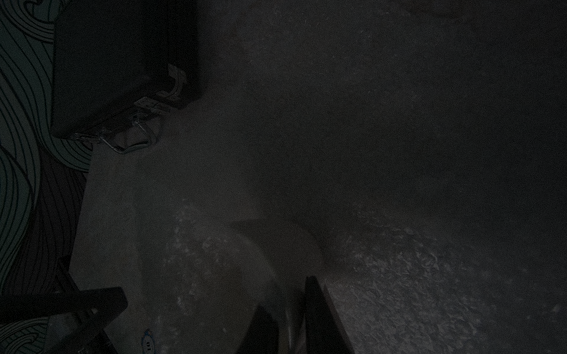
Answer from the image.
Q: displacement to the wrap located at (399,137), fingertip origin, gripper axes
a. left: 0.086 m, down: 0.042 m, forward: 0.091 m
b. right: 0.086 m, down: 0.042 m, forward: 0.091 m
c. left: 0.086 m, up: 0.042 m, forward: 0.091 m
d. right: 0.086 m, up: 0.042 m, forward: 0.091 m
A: d.
